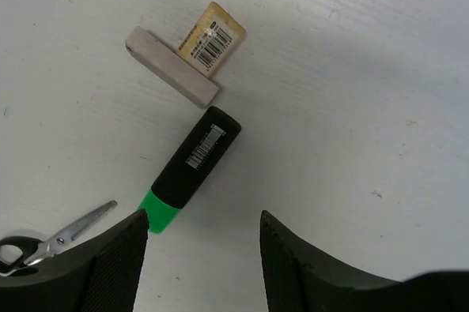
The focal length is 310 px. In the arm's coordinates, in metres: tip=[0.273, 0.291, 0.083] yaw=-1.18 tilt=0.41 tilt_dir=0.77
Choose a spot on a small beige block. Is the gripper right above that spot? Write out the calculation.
Small beige block: pixel (172, 68)
Where the gripper would land: (224, 157)
Offset right in the image ≈ -0.026 m
Offset up in the image ≈ 0.060 m
Image right, in the arm's axes = (cos(yaw), sin(yaw)) = (cos(-1.18), sin(-1.18)) = (0.381, -0.925)
Image up, in the arm's axes = (-sin(yaw), cos(yaw)) = (0.925, 0.381)
Move = offset right × image right + offset up × image up = -0.026 × (0.381, -0.925) + 0.060 × (0.925, 0.381) = (0.046, 0.047) m
Goal = tip + move = (0.273, 0.291) + (0.046, 0.047) = (0.319, 0.338) m
Length of the move = √(0.046² + 0.047²) = 0.066 m
Lined up (within 0.02 m)? 0.066 ≥ 0.02, so no
